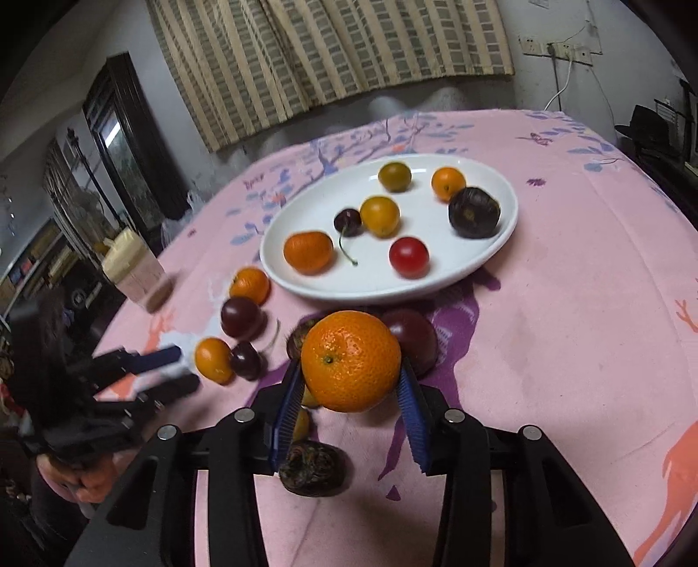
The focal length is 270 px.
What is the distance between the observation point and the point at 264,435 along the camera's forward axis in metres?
0.070

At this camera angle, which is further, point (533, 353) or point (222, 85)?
point (222, 85)

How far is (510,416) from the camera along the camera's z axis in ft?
0.380

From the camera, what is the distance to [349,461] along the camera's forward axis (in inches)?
5.17

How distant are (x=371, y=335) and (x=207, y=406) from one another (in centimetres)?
17.0

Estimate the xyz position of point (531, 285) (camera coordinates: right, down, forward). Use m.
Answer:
(0.131, -0.008, 0.163)

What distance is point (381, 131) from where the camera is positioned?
1.709ft

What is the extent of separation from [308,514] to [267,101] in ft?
3.884

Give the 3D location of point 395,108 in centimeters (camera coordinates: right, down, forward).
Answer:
(18.0, -75.4, 87.2)

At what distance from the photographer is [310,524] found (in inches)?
4.17

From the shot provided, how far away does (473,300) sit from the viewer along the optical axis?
0.575 feet

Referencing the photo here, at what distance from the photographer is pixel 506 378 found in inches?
5.16

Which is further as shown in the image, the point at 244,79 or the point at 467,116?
the point at 244,79

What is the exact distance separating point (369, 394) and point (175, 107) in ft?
5.648

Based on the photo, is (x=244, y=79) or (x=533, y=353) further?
(x=244, y=79)

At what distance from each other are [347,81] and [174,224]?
102.9 cm

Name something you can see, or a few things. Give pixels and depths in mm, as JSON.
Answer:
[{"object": "tangerine", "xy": [350, 360], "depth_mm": 98}, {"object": "plate", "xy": [278, 261], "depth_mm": 248}]

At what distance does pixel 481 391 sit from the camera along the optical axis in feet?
0.436
